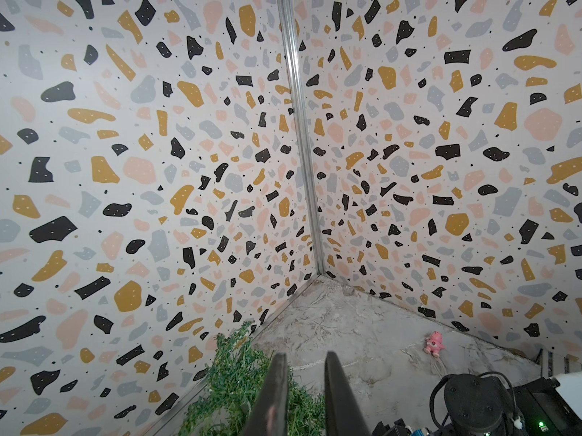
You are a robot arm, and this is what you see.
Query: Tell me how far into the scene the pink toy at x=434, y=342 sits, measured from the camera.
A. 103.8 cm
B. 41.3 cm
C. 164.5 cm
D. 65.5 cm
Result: D
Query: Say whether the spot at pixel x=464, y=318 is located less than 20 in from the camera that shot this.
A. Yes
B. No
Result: B
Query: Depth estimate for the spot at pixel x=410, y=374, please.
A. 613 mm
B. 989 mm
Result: A
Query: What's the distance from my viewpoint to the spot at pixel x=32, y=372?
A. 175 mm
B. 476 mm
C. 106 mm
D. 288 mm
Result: B
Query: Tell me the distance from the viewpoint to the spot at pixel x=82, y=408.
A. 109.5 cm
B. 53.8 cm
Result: B
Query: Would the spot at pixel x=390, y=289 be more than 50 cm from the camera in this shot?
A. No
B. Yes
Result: B
